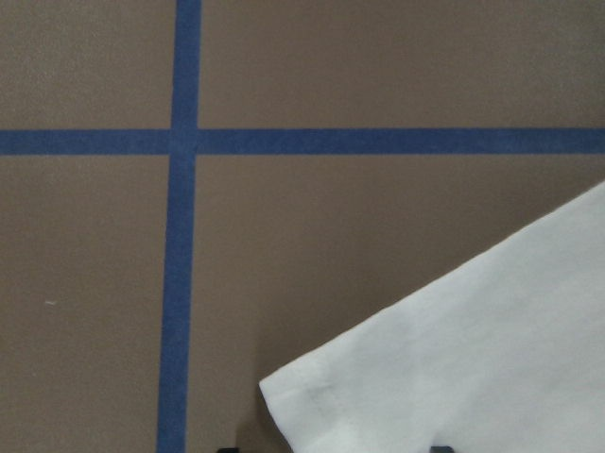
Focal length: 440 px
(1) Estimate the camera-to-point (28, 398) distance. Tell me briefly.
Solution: Roughly 6.0 inches.
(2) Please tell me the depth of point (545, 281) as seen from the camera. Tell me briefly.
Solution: Estimated at 6.1 inches.
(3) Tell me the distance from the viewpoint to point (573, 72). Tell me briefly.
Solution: 6.5 inches.
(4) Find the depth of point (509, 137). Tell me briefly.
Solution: Roughly 6.4 inches.
